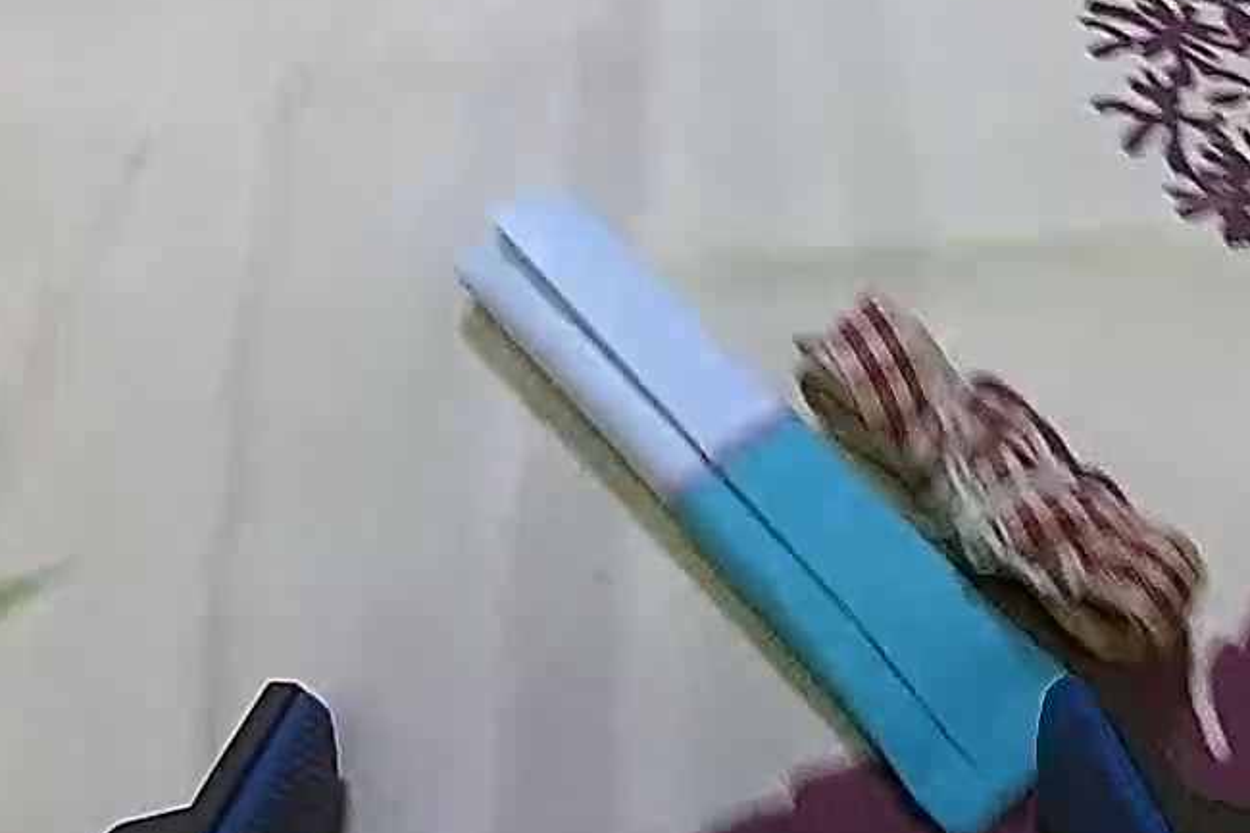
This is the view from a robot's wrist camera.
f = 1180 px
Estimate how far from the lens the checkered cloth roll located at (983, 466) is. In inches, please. about 5.2 inches
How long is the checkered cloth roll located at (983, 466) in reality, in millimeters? about 56 millimeters
